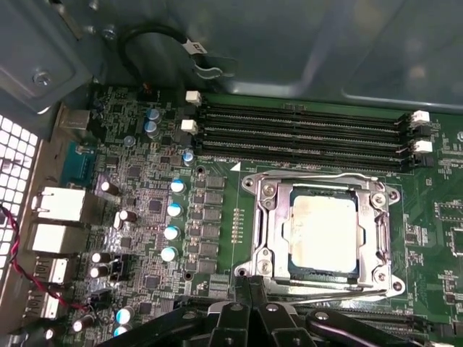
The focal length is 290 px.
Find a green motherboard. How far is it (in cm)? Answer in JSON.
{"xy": [145, 181], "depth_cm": 18.7}
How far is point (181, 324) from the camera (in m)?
0.093
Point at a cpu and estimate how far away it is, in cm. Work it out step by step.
Position in the image: (322, 236)
Opposite edges: (320, 195), (320, 270)
Size in the image = 270 − 195 = 75 px
Actual size ≈ 4.4 cm
Distance from the camera = focal length × actual size / size in the image = 290 × 4.4 / 75 = 17.0 cm
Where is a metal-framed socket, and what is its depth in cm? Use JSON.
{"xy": [263, 217], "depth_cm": 17.8}
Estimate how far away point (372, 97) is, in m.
0.195
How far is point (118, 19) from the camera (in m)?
0.144
